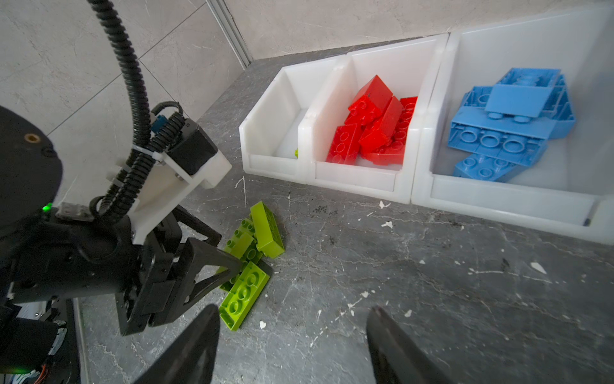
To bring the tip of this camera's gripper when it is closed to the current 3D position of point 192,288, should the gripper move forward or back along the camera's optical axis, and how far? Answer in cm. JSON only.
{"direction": "forward", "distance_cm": 9.1}

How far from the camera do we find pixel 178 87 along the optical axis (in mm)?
656

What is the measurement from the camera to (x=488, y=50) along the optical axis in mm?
223

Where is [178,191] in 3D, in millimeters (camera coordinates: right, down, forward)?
(-90, 0, 168)

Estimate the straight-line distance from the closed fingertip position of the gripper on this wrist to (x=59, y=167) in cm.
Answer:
12.8

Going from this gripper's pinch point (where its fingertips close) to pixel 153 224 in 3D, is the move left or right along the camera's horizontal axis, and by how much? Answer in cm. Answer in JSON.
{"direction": "left", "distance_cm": 10.7}

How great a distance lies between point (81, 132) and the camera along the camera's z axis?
0.53 metres

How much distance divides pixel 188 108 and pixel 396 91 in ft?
2.07

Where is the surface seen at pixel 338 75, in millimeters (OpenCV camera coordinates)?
(59, -144, 286)

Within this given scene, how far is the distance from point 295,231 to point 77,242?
19.9 centimetres

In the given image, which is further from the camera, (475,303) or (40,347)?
(40,347)

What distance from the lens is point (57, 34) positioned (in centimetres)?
46.3

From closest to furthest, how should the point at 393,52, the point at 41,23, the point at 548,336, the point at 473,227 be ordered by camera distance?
the point at 548,336 < the point at 473,227 < the point at 393,52 < the point at 41,23

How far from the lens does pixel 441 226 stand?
20.9 centimetres

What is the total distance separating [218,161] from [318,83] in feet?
0.83

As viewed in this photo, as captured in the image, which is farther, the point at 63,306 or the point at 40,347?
the point at 63,306

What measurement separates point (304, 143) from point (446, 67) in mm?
158

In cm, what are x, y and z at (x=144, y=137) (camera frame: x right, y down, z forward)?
(-9.6, -3.2, 13.8)

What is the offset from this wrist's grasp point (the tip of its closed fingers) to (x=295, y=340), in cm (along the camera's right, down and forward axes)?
(0.3, 8.6, 11.5)

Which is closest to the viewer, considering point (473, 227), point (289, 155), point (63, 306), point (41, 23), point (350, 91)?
point (473, 227)

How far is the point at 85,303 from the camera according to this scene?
0.38 m

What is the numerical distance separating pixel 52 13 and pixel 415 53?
71.0 cm

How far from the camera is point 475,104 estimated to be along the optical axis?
0.714 ft

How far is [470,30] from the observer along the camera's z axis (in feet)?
0.73

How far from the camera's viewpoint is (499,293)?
167 mm

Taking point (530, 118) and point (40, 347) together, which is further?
point (40, 347)

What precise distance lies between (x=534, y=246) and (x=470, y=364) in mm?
102
